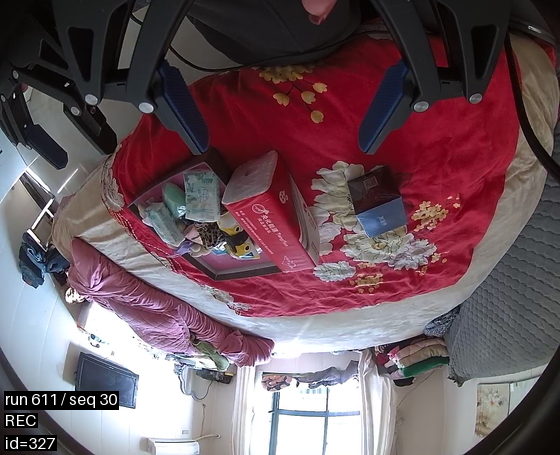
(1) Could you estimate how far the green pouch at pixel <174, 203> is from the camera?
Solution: 32.4 centimeters
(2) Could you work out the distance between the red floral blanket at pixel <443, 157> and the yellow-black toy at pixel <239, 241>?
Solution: 37.4 centimeters
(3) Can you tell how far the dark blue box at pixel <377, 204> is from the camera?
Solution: 28.7 centimeters
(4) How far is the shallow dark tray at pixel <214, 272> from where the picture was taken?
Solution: 54.4 centimeters
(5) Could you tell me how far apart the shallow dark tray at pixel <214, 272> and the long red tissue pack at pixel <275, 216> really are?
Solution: 35.8 centimeters
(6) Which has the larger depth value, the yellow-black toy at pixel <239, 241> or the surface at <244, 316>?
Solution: the surface at <244, 316>
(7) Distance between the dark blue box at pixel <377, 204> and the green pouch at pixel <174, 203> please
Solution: 31.6 centimeters
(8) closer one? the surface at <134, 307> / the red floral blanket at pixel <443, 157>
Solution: the red floral blanket at pixel <443, 157>
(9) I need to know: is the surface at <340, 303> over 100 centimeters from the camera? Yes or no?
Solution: no
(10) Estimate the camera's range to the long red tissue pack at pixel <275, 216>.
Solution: 27.5 centimeters
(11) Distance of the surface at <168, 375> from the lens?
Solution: 195.1 centimeters
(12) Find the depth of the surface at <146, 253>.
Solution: 53.7 centimeters
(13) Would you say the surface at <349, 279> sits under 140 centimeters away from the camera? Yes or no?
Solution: yes
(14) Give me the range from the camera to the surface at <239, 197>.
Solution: 26.4 centimeters
